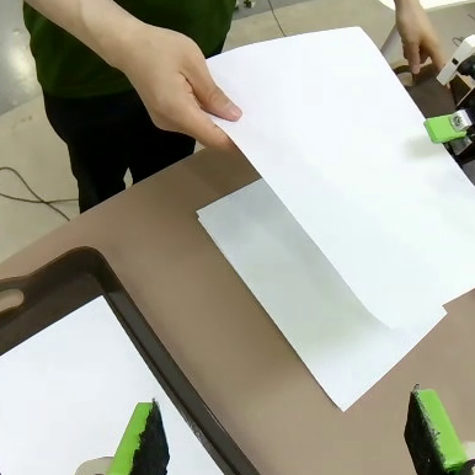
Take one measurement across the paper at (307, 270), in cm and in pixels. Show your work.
True size ≈ 30.4 cm
Edges: (234, 193), (396, 364)
Size in the image = √((396 − 234)² + (364 − 193)²) = 236 px
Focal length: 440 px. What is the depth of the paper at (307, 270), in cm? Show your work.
Distance from the camera = focal length × true size / size in the image = 440 × 30.4 / 236 = 56.7 cm
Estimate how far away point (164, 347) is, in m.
0.463
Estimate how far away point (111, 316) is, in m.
0.479
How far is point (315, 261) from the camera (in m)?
0.566
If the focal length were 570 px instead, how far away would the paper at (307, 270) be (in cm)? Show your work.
Distance from the camera = focal length × true size / size in the image = 570 × 30.4 / 236 = 73.4 cm
